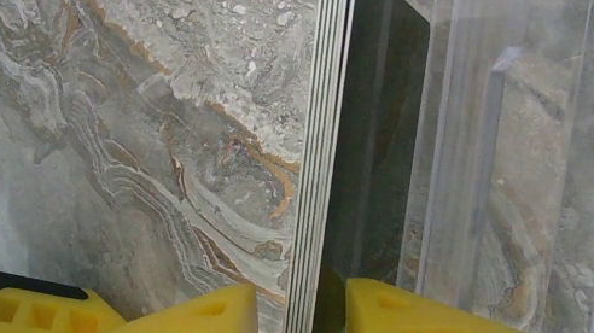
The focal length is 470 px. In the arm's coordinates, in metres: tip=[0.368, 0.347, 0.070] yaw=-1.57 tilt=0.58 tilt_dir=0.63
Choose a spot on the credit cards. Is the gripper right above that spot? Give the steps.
Credit cards: at (361, 173)
Where the gripper would land: (301, 303)
Offset right in the picture ~ 0.012 m
Offset up in the picture ~ 0.026 m
Picture right, in the arm's axes = (cos(yaw), sin(yaw)) = (cos(-1.57), sin(-1.57)) = (0.001, -1.000)
Picture up, in the arm's axes = (-sin(yaw), cos(yaw)) = (1.000, 0.001)
Move = offset right * picture right + offset up * picture up = 0.012 * (0.001, -1.000) + 0.026 * (1.000, 0.001) = (0.026, -0.012) m
Goal = tip + move = (0.368, 0.347) + (0.026, -0.012) = (0.394, 0.335) m
Length of the move = sqrt(0.026**2 + (-0.012)**2) = 0.029 m
Lined up (within 0.02 m)? 0.029 >= 0.02, so no
